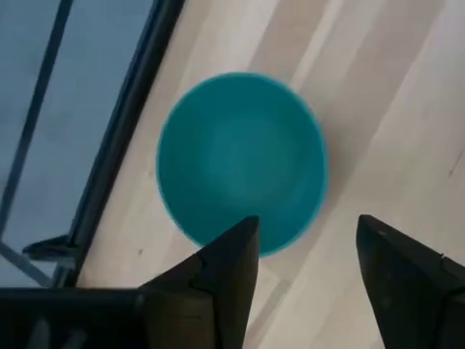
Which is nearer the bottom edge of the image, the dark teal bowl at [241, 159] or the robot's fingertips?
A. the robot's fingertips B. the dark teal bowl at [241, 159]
A
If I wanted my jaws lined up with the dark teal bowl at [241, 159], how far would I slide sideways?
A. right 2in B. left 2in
B
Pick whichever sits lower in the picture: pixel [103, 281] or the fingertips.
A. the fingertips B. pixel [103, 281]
B
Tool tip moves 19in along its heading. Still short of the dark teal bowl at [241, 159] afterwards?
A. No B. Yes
A
